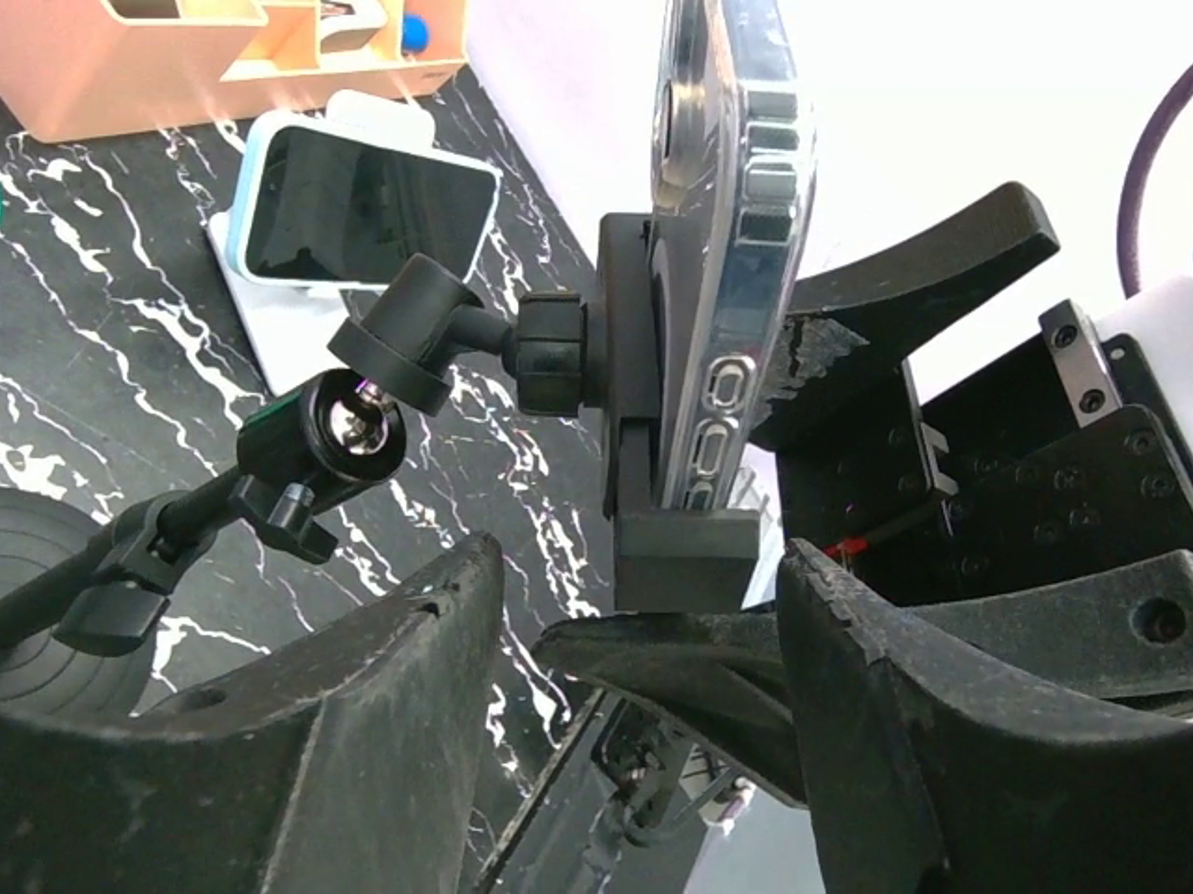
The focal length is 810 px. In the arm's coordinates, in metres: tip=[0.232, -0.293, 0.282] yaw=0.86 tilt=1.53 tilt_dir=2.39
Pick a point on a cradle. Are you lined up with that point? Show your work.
Cradle: pixel (677, 559)
Going straight down, the gripper lands at: (44, 782)
Gap right in the image ≈ -0.007 m (measured parallel to the ground, though from here the point appears right of the landing spot)
Gap up in the image ≈ -0.010 m (measured parallel to the ground, though from here the point appears above the landing spot)
Image right, in the arm's axes = (cos(yaw), sin(yaw)) = (cos(0.86), sin(0.86)) = (0.652, 0.758)
Image up, in the arm's axes = (-sin(yaw), cos(yaw)) = (-0.758, 0.652)
Move = gap right × image right + gap up × image up = -0.007 × (0.652, 0.758) + (-0.010) × (-0.758, 0.652) = (0.003, -0.012) m
New position = tip + move = (0.232, -0.293) + (0.003, -0.012) = (0.235, -0.305) m
Length of the move = √(0.003² + (-0.012)²) = 0.012 m
Lined up (within 0.02 m)? 0.012 < 0.02, so yes
